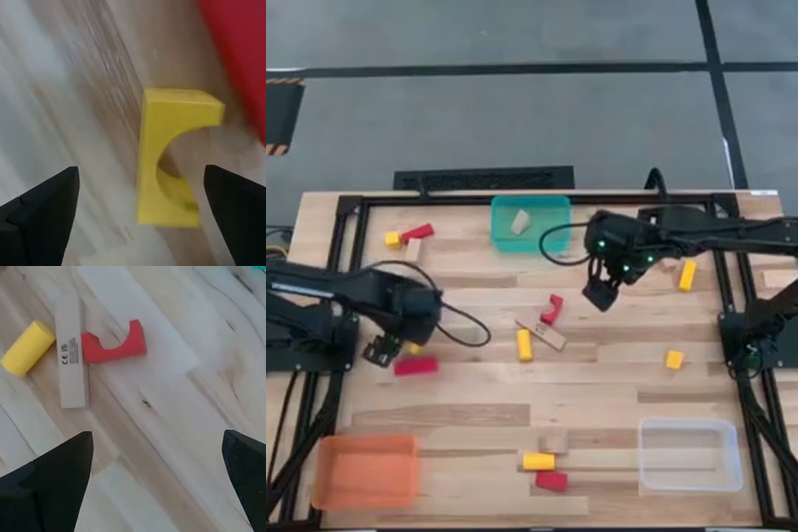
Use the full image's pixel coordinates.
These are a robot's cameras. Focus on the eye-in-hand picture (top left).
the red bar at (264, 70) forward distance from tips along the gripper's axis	0.007 m
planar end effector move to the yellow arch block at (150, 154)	right: 0.003 m; up: 0.015 m
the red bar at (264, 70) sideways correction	right: 0.052 m
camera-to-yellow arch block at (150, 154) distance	0.098 m
